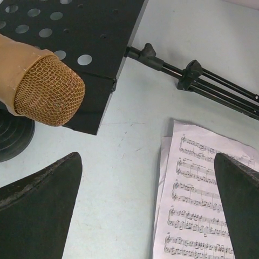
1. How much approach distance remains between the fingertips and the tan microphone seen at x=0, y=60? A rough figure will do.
Ignoring sideways offset, the tan microphone seen at x=0, y=60 is ahead of the fingertips along the approach axis by 4 cm.
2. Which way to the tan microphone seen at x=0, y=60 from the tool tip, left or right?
To grasp the tan microphone seen at x=0, y=60, the jaws have to slide left.
